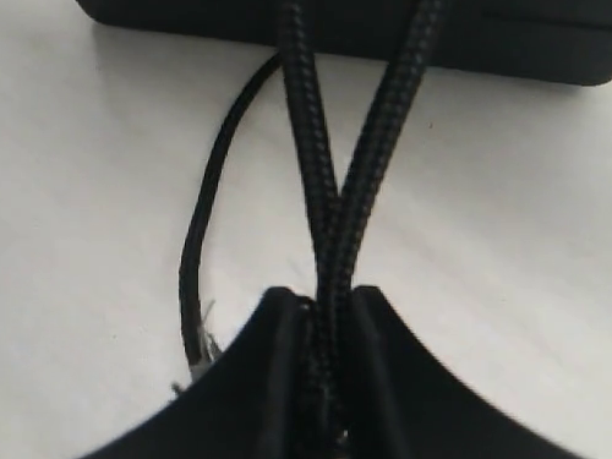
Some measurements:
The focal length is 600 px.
How far back from the lens is the surface at column 17, row 293? 0.236 meters.
How far back from the lens is the surface at column 48, row 113? 0.278 meters.
How far back from the lens is the surface at column 240, row 228? 0.258 meters.
How far back from the lens is the surface at column 414, row 179? 0.278 meters.
